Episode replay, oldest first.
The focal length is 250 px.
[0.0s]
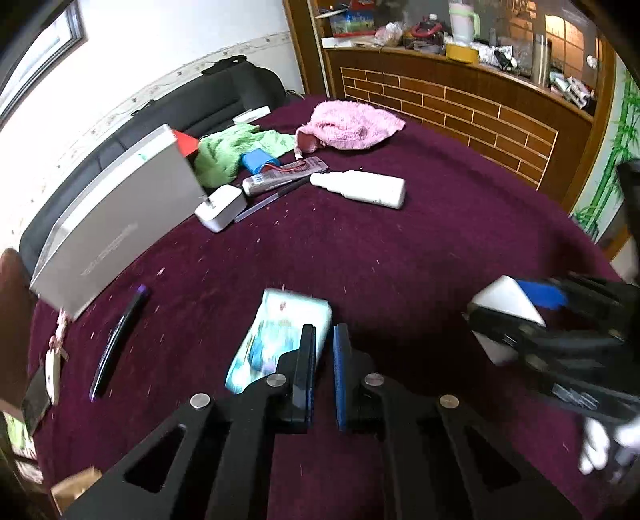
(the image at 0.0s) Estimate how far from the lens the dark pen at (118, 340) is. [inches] 7.1 inches
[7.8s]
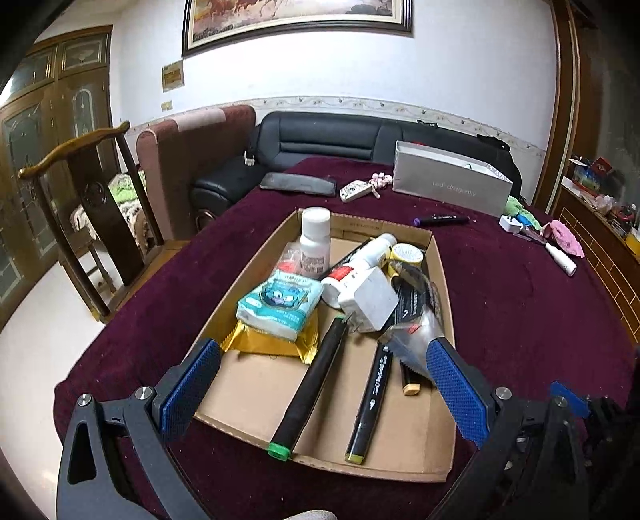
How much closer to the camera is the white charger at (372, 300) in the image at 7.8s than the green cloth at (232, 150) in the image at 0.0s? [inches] 4.0 inches
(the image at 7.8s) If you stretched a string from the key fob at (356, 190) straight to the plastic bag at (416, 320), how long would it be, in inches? 14.1 inches
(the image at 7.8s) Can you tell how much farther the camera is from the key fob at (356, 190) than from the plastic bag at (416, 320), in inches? 11.8 inches
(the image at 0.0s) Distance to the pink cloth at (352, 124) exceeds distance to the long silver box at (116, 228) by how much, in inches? 2.5 inches
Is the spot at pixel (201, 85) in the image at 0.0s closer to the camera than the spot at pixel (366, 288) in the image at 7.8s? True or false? false
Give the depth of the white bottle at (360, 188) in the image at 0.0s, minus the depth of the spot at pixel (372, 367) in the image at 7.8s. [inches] 1.4 inches
